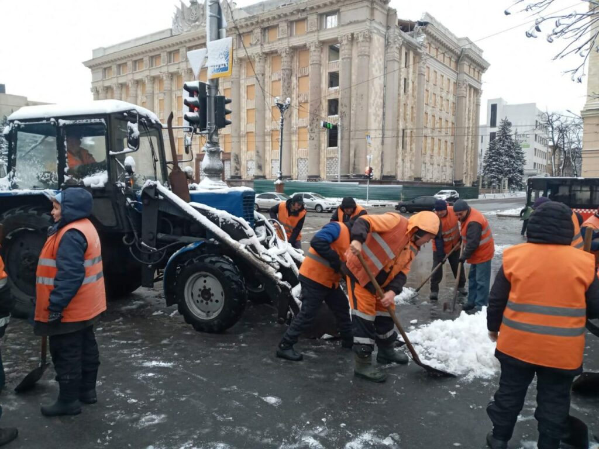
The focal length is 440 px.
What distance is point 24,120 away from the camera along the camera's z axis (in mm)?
6047

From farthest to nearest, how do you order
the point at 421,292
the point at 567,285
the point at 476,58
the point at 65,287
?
the point at 476,58 → the point at 421,292 → the point at 65,287 → the point at 567,285

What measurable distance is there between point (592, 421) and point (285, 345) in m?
2.71

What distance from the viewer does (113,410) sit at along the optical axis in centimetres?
355

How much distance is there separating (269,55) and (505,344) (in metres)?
40.7

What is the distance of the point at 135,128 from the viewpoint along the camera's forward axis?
529cm

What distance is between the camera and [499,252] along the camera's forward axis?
12102 mm

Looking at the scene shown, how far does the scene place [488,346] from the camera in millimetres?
4578

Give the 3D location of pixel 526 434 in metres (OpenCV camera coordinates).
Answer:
(1.68, 1.55, 3.27)

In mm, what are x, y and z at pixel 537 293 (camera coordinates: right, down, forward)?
(1461, 421, 2705)

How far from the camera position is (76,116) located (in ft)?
18.8

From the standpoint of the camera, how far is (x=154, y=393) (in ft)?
12.6

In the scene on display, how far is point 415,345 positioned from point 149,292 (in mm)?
4587

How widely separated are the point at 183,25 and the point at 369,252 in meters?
47.9

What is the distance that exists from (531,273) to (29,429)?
3.66m

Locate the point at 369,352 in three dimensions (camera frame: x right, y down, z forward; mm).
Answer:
(654, 1201, 4129)

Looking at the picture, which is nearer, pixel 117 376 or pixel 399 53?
pixel 117 376

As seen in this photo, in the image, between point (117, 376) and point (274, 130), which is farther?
point (274, 130)

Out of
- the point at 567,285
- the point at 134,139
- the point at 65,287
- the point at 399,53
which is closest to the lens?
the point at 567,285

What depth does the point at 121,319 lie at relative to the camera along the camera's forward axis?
5.91 meters

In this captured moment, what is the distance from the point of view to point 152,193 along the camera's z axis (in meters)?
5.66

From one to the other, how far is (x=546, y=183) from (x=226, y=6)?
30121 millimetres

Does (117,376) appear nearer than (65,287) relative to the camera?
No
